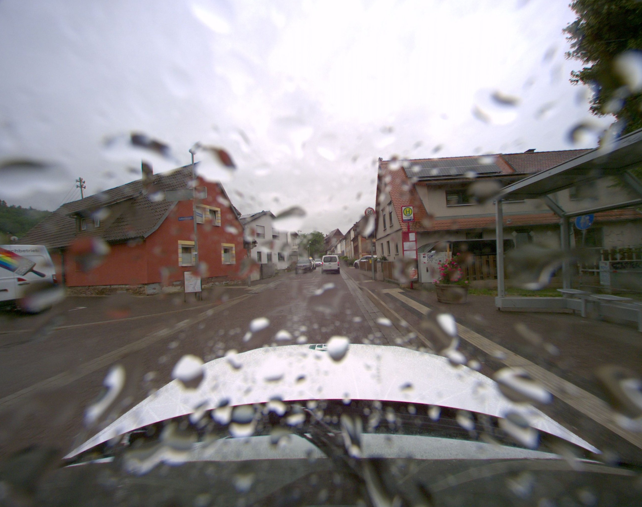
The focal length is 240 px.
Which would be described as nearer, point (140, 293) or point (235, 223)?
point (140, 293)

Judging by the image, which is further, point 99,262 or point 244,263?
point 244,263

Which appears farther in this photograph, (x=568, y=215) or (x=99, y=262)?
(x=99, y=262)

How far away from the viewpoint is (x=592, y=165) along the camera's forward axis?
3638 millimetres

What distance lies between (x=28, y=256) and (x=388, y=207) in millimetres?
17495

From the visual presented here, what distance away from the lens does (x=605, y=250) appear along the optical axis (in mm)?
8624

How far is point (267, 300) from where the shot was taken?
30.1 feet

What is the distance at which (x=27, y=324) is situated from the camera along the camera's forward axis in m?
7.49

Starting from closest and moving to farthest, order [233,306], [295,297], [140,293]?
1. [233,306]
2. [295,297]
3. [140,293]

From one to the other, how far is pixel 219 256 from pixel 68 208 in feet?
56.4

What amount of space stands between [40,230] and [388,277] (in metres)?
28.0

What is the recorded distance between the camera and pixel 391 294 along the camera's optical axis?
25.8ft

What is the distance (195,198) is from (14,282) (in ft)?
20.7

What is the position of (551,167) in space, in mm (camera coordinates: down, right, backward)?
(-1335, 3631, -3718)

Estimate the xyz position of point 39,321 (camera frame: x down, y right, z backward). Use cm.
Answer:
(210, -882, -775)

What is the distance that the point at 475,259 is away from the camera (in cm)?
904

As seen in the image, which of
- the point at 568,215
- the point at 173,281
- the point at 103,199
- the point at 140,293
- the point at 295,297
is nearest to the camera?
the point at 568,215

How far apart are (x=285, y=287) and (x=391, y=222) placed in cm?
872

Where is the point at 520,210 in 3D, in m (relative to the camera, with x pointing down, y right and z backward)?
(-2.36, 11.21, -13.28)

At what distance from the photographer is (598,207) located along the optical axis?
4332 millimetres

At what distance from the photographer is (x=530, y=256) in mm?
8881

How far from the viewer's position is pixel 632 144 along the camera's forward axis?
9.66 feet

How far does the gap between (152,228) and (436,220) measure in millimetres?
14780
